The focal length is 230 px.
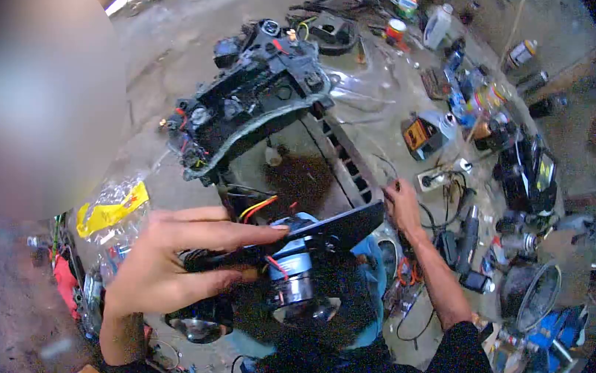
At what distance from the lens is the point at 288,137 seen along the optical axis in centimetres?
39.7

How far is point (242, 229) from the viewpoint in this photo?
0.159 meters

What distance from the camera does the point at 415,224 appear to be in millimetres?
516

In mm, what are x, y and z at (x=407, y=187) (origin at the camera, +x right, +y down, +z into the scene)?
(300, 3, 567)

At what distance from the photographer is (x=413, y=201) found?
55.3cm

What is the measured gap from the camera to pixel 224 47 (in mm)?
726

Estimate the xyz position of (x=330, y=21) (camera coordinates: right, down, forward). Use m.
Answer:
(0.121, -0.582, 0.641)

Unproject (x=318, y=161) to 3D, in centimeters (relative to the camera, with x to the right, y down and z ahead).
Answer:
(3.6, -4.2, 38.4)

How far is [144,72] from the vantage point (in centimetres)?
78.8

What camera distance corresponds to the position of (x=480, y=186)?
63.8cm

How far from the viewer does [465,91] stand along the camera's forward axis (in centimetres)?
61.5

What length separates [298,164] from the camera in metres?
0.384
